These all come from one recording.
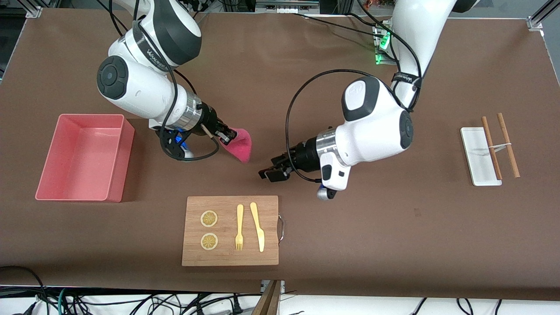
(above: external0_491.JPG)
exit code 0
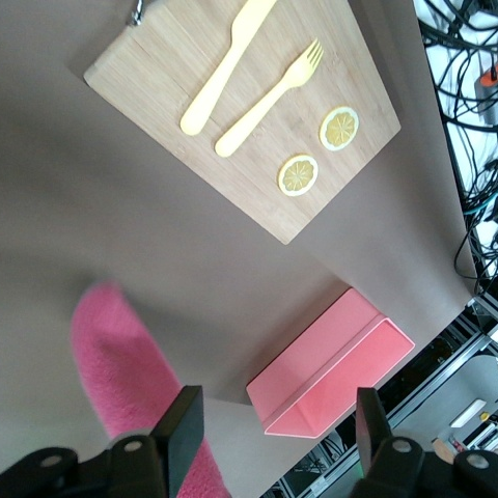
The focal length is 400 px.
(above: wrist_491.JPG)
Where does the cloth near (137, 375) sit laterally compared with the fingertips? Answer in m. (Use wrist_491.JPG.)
left: 0.164

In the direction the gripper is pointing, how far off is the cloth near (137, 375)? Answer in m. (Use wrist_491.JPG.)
0.244

